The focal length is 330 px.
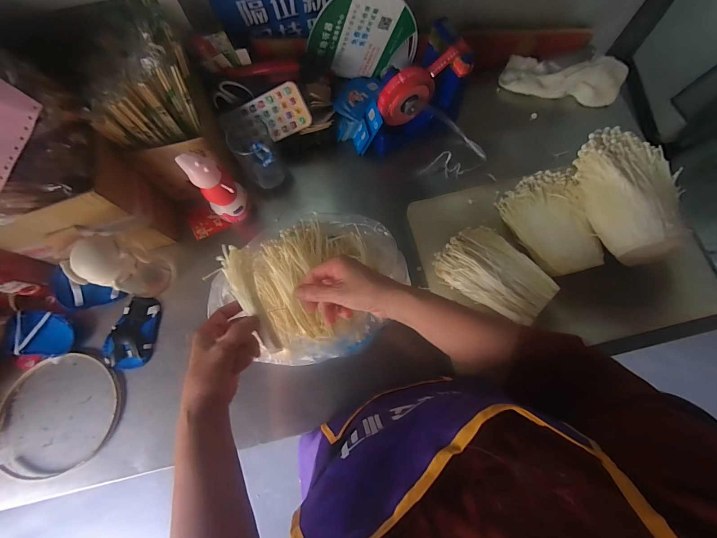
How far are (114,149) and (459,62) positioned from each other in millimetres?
545

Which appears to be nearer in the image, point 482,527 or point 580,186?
point 482,527

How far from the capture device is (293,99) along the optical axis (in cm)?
56.4

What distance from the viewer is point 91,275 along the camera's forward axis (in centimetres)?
48.6

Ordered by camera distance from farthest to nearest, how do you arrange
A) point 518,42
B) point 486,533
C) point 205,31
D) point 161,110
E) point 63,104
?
1. point 518,42
2. point 205,31
3. point 161,110
4. point 63,104
5. point 486,533

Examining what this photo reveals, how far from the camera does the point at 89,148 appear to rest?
17.52 inches

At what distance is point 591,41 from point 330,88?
54.1cm

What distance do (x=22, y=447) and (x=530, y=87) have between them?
108.4 cm

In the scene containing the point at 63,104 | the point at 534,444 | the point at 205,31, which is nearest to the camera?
the point at 534,444

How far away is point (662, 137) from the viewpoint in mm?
1263

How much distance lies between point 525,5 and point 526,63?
0.097 metres

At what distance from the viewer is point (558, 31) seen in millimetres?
657

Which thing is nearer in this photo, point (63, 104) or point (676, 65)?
point (63, 104)

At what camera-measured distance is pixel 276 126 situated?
0.588 metres

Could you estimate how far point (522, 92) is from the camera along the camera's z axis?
25.86 inches

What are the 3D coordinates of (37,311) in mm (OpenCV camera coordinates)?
(-568, 75, 593)

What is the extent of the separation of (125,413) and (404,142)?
27.90 inches

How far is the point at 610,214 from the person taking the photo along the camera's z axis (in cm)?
45.2

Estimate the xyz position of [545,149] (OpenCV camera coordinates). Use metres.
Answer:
(0.445, -0.286, 0.797)

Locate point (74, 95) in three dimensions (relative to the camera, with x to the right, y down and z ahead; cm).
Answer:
(-36.4, -22.3, 42.9)

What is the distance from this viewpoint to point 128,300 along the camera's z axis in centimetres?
57.1

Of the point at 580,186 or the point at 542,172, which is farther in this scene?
the point at 542,172

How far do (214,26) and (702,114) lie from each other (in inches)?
57.64
